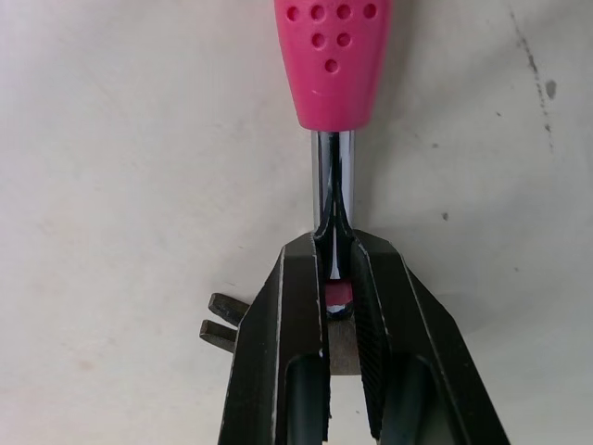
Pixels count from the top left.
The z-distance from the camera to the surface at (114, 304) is 4 in.
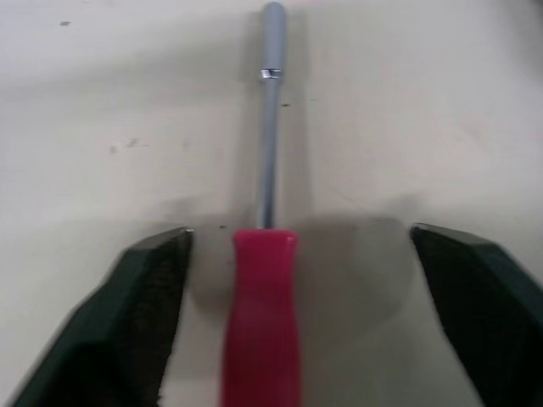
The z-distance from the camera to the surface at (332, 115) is 5 in.
